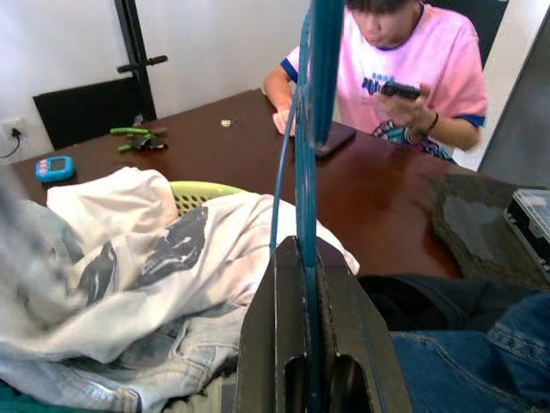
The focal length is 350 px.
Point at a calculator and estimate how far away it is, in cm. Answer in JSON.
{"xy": [56, 168], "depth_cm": 63.2}
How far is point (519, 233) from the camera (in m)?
0.494
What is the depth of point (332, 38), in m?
0.061
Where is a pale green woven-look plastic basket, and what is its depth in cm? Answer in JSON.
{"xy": [190, 193], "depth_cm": 46.7}
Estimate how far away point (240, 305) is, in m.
0.321
